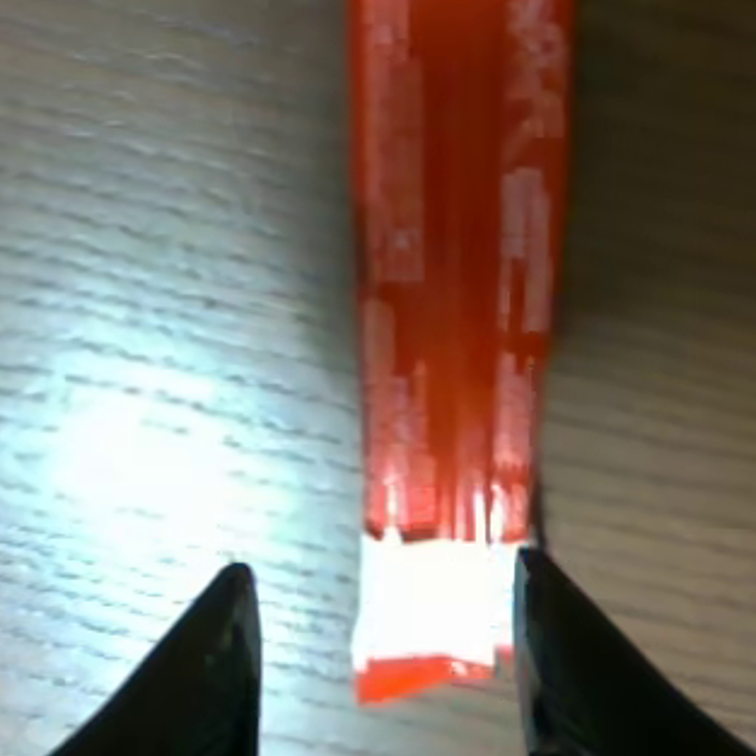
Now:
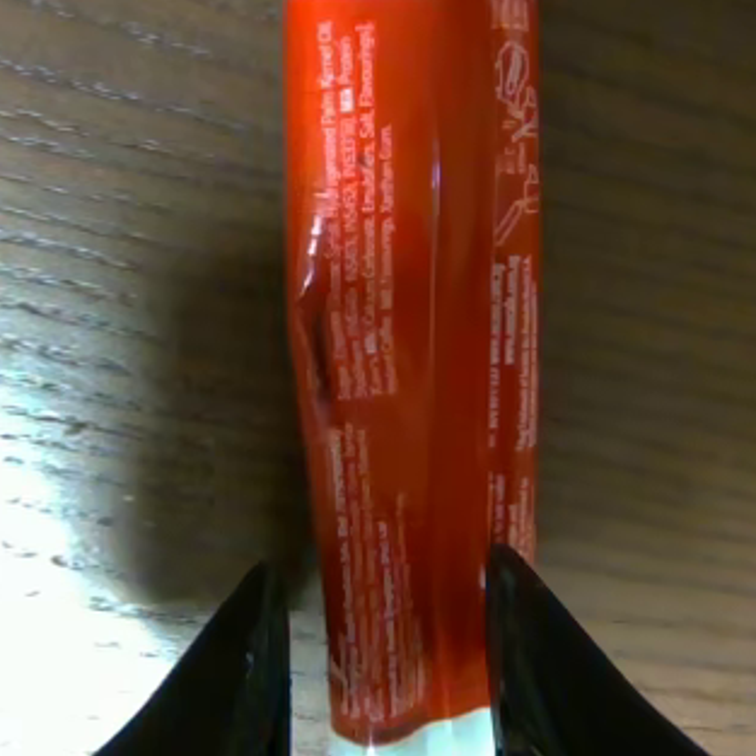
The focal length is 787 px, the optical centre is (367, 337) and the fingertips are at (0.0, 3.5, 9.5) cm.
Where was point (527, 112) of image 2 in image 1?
[545, 44]
